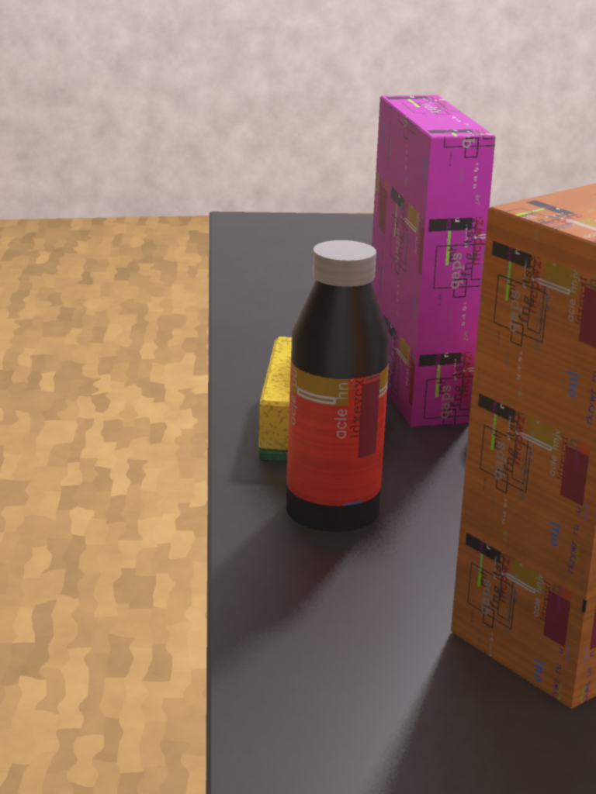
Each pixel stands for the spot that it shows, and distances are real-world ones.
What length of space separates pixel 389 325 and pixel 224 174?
269.4cm

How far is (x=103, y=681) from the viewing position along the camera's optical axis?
179.4 centimetres

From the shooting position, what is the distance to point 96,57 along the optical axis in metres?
3.35

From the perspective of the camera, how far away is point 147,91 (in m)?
3.40

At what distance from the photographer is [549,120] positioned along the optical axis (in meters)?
3.60

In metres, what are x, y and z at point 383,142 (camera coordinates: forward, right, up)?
(0.864, 0.051, 0.151)

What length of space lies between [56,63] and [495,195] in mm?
1124

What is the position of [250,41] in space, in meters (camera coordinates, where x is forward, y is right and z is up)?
(3.394, -0.111, 0.827)

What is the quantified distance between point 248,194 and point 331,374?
289.0cm

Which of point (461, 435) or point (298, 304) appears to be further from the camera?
point (298, 304)

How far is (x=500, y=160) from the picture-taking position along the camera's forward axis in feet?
11.87

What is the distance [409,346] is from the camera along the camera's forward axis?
0.84 m

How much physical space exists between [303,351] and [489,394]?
0.429ft

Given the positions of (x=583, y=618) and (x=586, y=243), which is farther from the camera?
(x=583, y=618)

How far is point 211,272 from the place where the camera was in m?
1.08

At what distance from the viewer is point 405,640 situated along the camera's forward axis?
647mm

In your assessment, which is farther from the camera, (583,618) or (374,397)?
(374,397)
